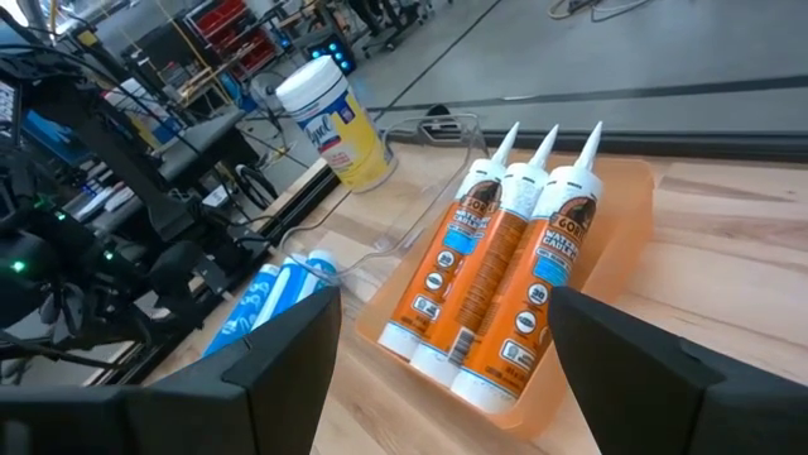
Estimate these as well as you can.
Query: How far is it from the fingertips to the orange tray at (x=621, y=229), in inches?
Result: 10in
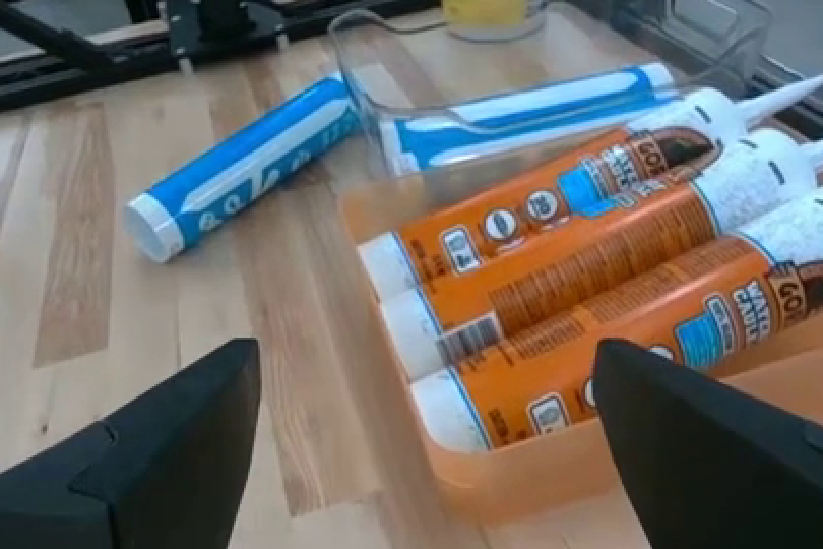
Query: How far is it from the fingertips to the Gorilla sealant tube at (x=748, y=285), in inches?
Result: 9in
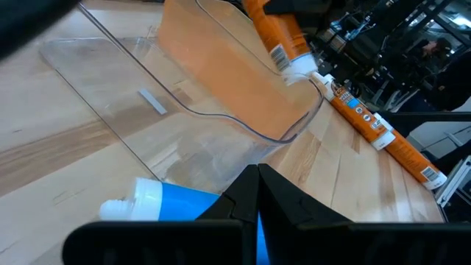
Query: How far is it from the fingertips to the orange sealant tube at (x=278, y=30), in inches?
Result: 9in
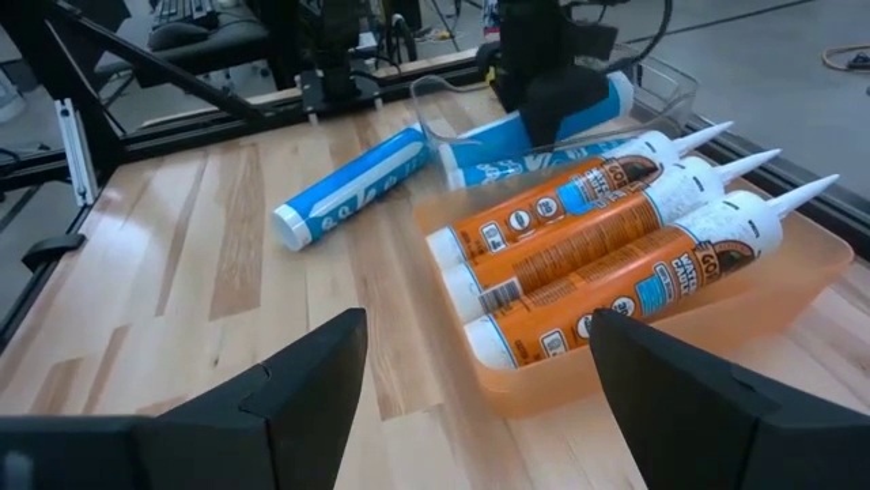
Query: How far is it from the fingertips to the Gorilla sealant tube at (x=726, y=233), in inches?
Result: 10in
